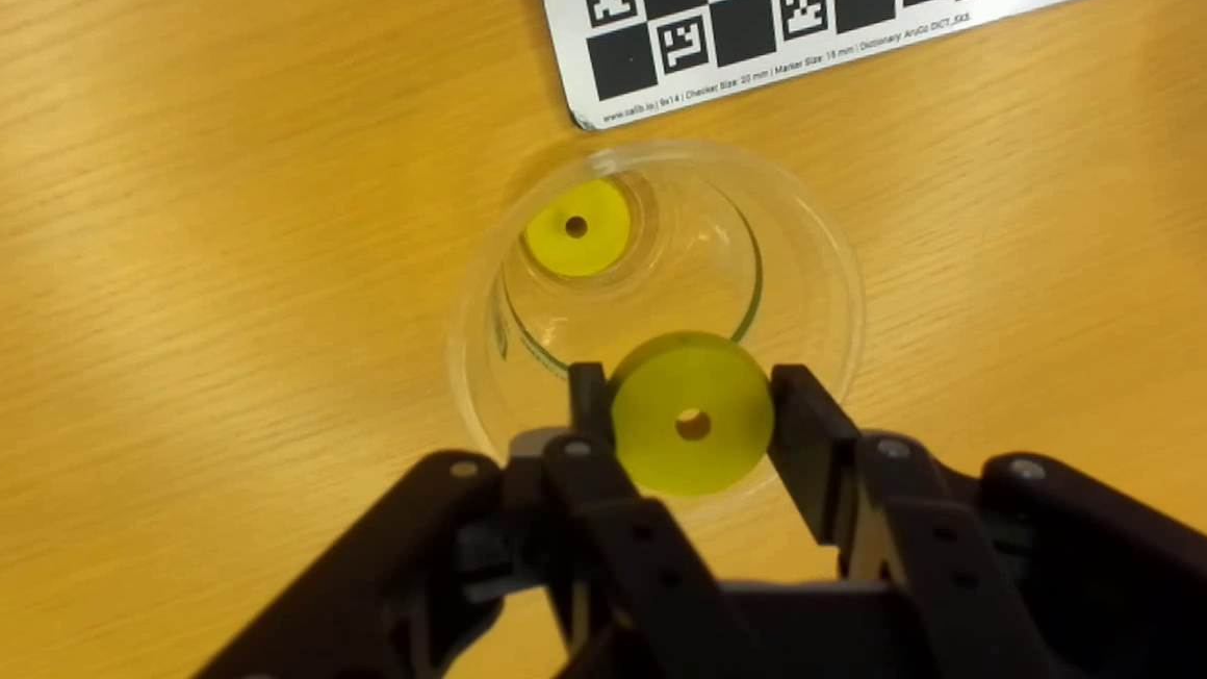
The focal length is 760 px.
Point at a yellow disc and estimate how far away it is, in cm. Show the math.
Pixel: (705, 455)
Edges: (679, 331), (704, 494)
Span in the image = sqrt((704 - 679)**2 + (494 - 331)**2) = 165 px
Real span ~ 3.7 cm
Depth = focal length * real span / span in the image = 760 * 3.7 / 165 = 17.0 cm
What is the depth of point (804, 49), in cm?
25.0
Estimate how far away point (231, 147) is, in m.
0.249
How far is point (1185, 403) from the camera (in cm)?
33.2
